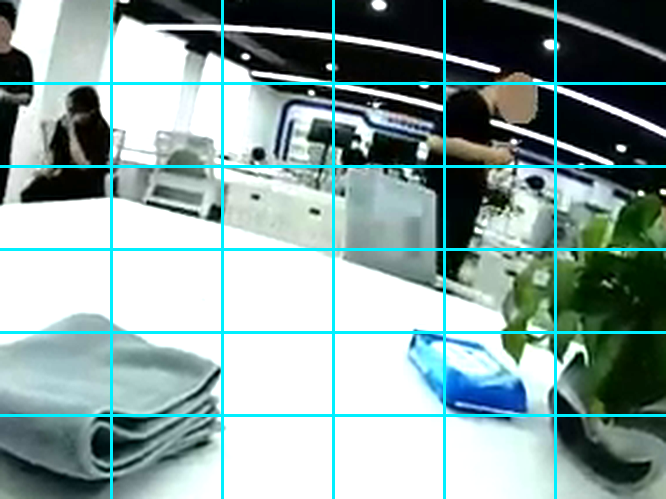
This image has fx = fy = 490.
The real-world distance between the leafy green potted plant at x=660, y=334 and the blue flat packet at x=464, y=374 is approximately 225 mm.
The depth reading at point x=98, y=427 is 212 mm.
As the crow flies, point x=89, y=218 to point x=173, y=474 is 889 mm.
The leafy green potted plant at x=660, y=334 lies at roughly 374 mm from the camera.
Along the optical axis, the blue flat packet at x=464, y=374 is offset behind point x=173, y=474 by 241 mm.
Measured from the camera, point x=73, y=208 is 1097 mm away.
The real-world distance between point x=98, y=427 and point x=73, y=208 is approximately 1047 mm.
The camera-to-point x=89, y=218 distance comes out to 1016 mm.
